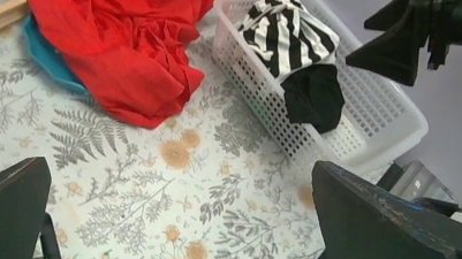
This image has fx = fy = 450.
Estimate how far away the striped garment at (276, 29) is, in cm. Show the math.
Real size ≈ 14.4 cm
Edges: (251, 7), (315, 64)
Apparent size = √((315 − 251)² + (64 − 7)²) = 86 px
Depth = focal length × real size ÷ apparent size = 450 × 14.4 ÷ 86 = 75.3 cm
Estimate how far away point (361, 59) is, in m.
0.504
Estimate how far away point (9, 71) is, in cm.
60.2
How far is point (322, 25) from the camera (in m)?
0.750
